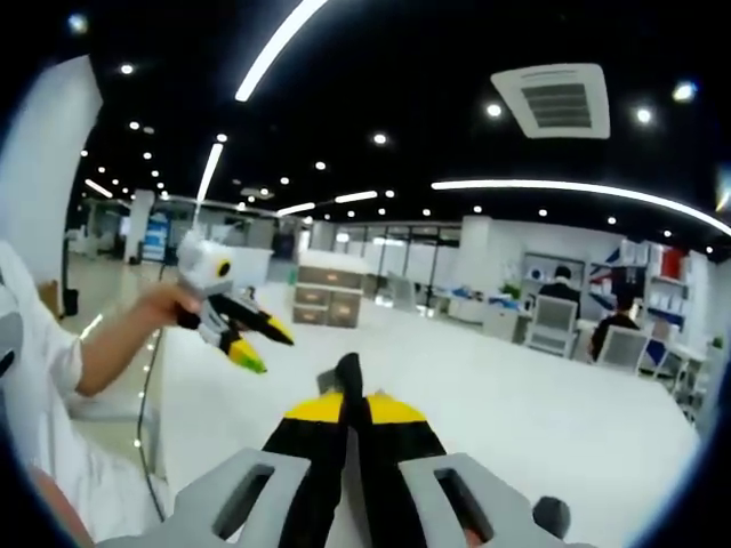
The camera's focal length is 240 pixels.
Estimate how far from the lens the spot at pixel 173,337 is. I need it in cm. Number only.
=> 47
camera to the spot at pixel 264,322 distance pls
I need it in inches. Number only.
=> 13
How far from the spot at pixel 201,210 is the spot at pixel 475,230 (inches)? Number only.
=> 279
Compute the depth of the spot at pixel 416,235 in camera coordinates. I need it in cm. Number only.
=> 594
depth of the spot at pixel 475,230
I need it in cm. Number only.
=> 514
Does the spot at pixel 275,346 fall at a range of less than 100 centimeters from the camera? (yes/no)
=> yes
